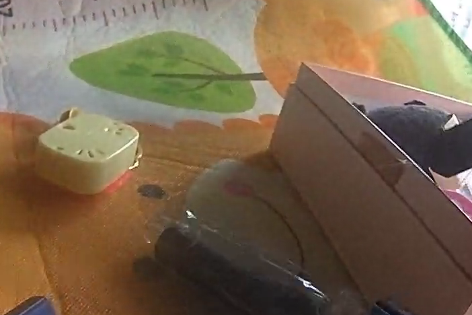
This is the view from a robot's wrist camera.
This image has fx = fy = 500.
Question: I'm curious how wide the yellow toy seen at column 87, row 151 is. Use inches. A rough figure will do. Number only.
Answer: 2

